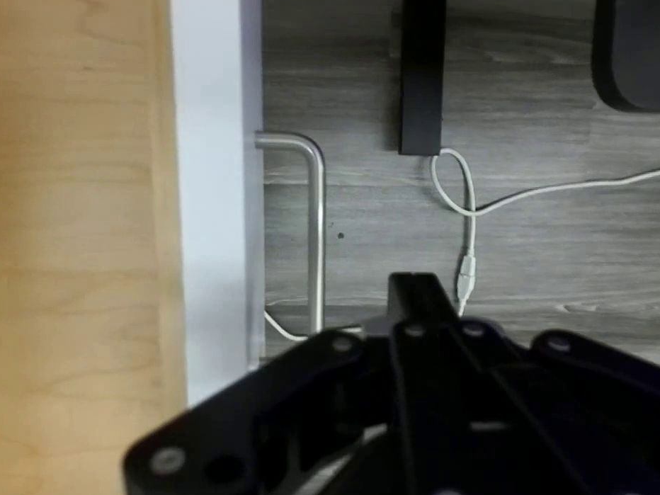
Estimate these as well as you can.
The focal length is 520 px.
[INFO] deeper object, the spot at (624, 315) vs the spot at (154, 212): The spot at (624, 315)
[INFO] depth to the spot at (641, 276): 1027 millimeters
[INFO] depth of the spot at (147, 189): 235 millimeters
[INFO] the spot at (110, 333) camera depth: 243 millimeters
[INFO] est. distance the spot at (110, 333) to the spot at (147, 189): 71 millimeters
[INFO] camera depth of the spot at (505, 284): 1004 millimeters
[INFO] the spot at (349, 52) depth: 897 millimeters
